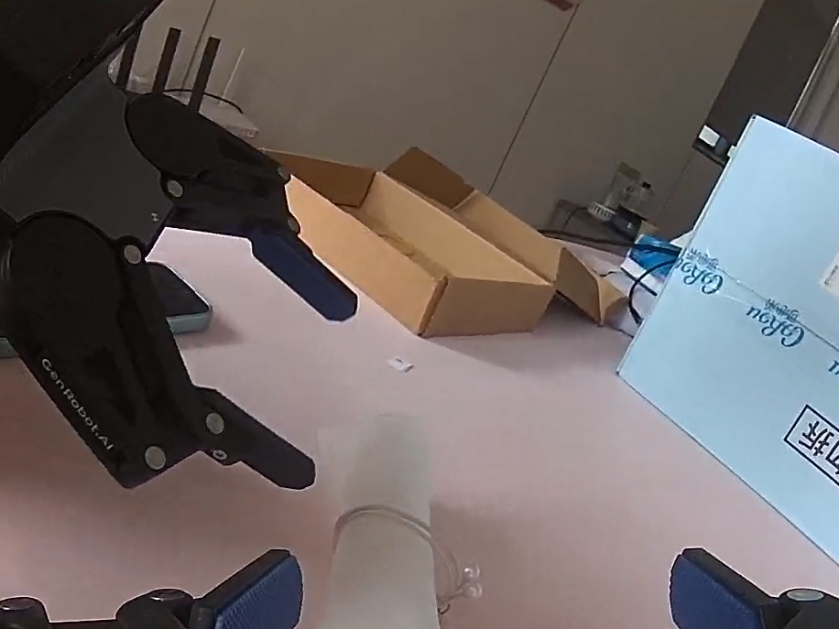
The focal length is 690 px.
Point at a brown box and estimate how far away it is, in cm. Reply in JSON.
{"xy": [419, 170], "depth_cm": 77.7}
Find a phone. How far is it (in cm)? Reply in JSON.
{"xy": [190, 315], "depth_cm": 37.6}
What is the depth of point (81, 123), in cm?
18.9
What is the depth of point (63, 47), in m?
0.14
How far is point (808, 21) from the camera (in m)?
3.11
